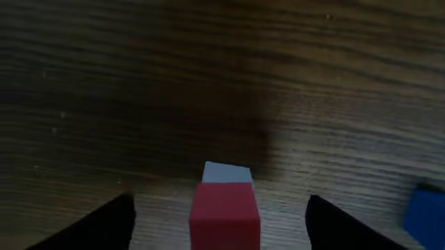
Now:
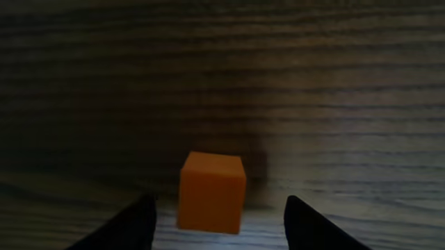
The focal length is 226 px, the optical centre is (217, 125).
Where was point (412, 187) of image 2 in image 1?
out of view
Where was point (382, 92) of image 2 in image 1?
out of view
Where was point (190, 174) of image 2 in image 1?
moved
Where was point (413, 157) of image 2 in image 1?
out of view
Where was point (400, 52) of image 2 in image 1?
out of view
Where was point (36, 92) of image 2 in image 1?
out of view
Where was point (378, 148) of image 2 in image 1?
out of view
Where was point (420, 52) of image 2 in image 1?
out of view
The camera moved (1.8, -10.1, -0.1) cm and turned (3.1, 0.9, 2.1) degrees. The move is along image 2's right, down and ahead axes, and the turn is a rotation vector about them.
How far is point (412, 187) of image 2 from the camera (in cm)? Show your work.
Match in image 1: out of view, so can't triangulate
Estimated depth ~ 11.8 cm
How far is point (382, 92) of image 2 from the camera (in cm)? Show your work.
Match in image 1: out of view, so can't triangulate
Estimated depth ~ 11.0 cm
